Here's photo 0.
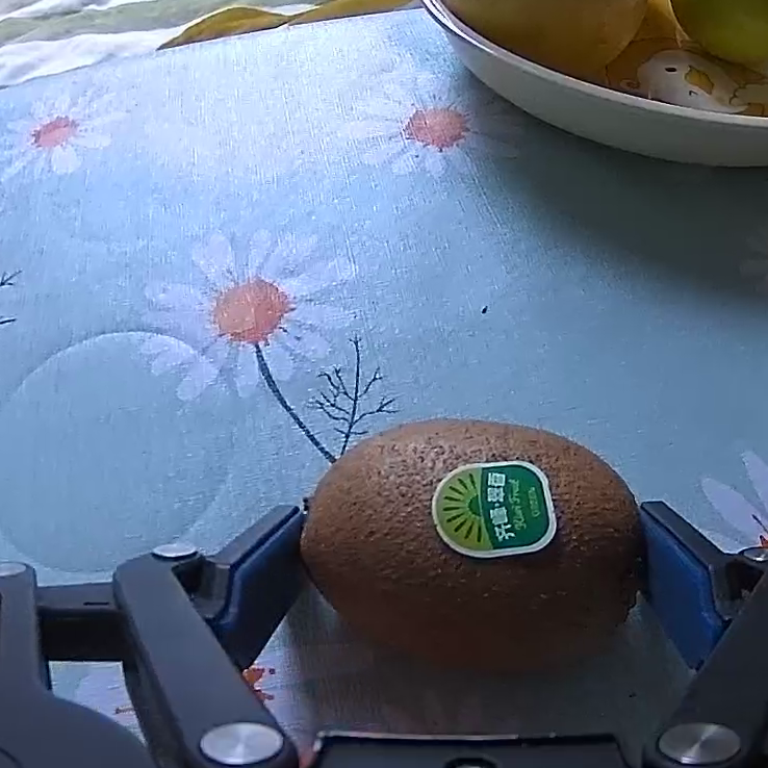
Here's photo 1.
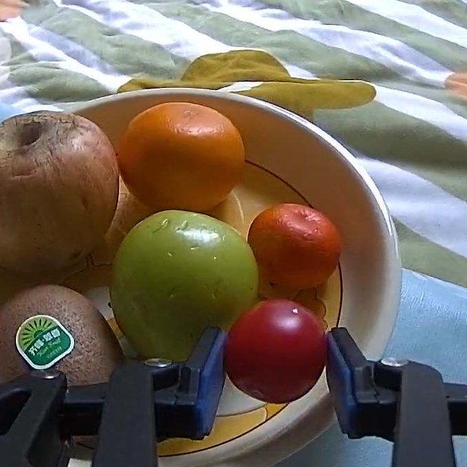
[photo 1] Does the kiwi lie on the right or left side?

Left

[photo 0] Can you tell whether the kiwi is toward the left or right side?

Right

